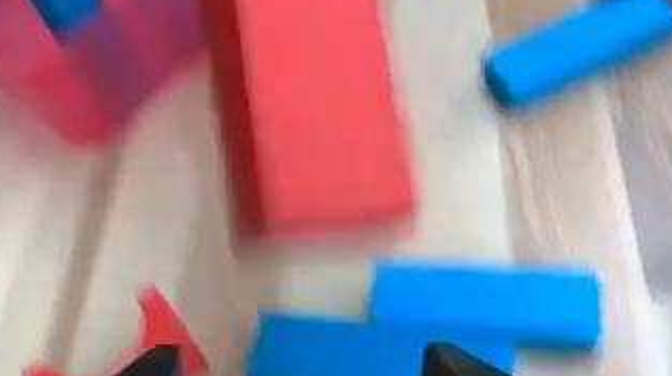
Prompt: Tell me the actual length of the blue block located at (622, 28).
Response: 8.0cm

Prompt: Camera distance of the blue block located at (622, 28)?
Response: 28.4cm

